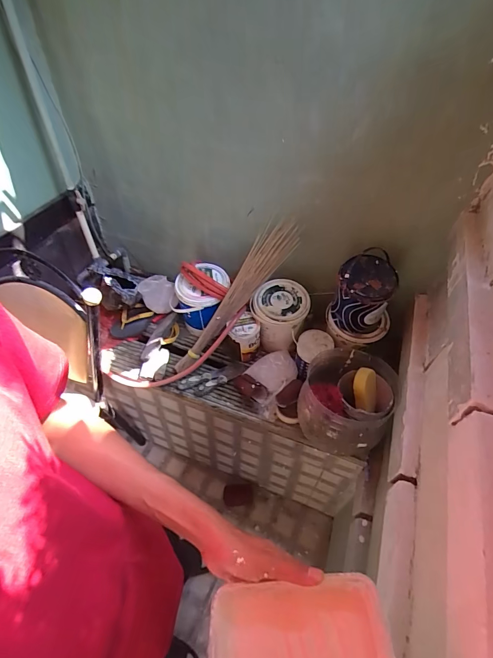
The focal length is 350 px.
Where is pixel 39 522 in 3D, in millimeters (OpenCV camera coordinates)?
(-153, 143, 260)

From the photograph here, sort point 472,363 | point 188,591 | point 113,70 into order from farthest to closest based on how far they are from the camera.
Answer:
1. point 188,591
2. point 113,70
3. point 472,363

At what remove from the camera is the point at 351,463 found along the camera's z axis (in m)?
1.00

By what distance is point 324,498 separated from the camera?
1272 mm

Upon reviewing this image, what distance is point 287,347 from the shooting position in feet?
3.83

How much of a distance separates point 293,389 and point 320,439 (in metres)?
0.17

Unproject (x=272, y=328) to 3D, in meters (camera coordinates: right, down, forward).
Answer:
(0.080, -0.001, 1.091)

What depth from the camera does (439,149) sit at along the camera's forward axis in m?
0.75

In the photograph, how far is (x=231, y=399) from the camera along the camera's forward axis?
3.629 feet

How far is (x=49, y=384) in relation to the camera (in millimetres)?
356

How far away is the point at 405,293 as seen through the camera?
42.47 inches

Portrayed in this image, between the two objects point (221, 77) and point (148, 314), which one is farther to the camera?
point (148, 314)

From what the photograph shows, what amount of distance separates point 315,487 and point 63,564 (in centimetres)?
108.1

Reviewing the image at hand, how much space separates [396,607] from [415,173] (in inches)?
33.92

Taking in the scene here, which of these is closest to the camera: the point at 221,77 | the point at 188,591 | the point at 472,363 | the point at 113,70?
the point at 472,363

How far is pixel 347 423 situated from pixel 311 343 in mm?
275

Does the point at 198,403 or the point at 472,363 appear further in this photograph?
the point at 198,403

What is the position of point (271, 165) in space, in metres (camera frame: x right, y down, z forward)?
(0.071, -0.463, 0.992)

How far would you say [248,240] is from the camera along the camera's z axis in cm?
111.7

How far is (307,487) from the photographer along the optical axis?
125.7 cm

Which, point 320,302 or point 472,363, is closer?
point 472,363

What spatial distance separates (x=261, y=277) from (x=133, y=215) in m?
0.56

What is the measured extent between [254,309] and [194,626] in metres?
1.05
